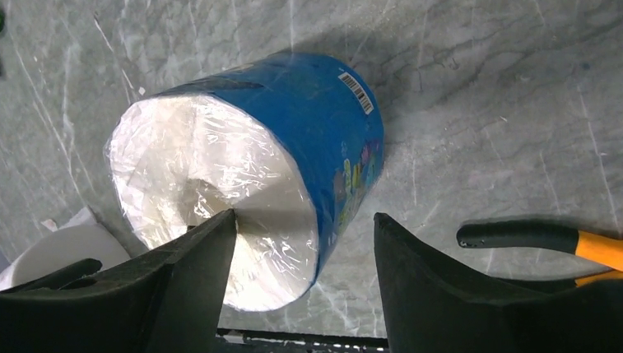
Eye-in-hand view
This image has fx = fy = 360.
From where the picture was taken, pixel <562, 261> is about 8 in away.
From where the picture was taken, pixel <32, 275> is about 13 in away.
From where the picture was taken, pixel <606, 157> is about 7 in away.
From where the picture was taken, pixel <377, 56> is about 8 in away.
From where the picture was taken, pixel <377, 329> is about 12 in away.
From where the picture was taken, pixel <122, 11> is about 10 in away.
